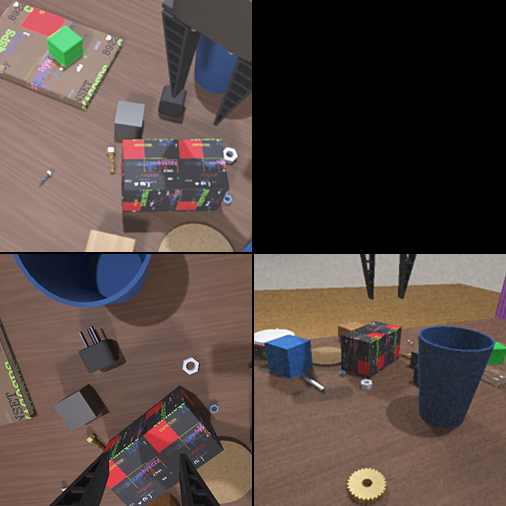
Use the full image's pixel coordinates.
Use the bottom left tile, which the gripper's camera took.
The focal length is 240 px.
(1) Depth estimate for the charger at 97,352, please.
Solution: It's 24.4 centimeters away.
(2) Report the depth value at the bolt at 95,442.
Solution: I'd estimate 29.6 centimeters.
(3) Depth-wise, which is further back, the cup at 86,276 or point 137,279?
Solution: Probably the cup at 86,276.
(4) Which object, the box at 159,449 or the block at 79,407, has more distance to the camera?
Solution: Looks like the block.
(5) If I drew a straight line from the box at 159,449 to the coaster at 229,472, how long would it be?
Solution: I get 12.3 centimeters.
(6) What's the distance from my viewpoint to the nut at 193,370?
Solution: The camera is 25.9 centimeters from the nut at 193,370.
